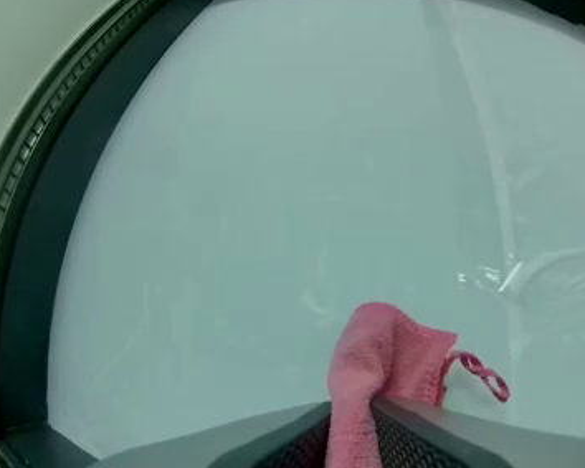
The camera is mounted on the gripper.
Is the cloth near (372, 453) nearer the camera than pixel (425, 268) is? yes
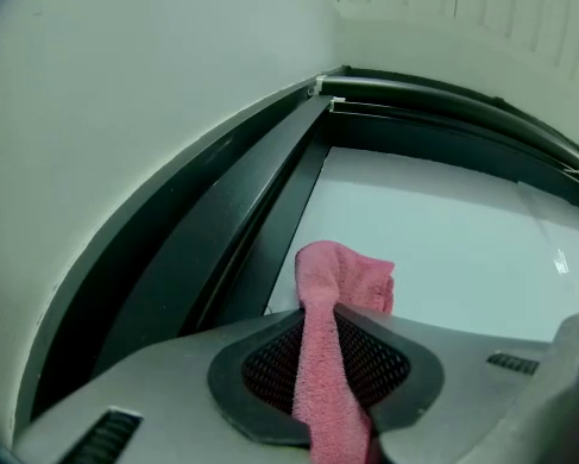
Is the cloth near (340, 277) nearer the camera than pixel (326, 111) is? yes
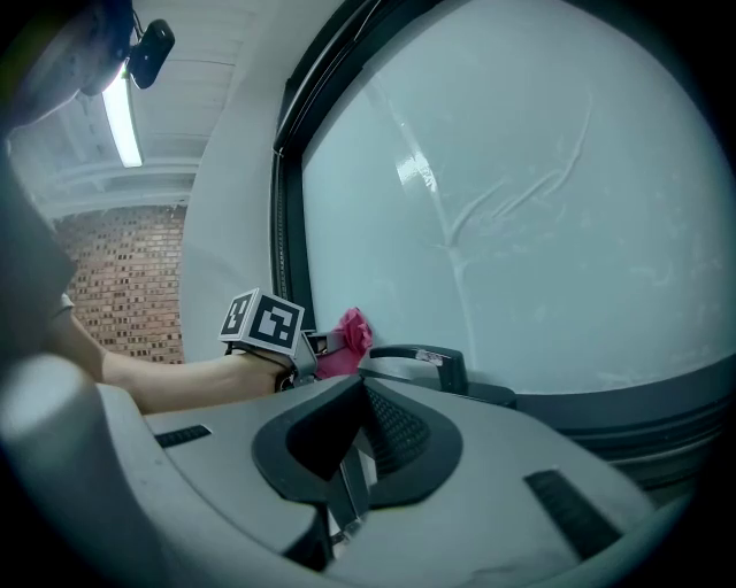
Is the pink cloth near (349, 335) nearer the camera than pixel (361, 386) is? no
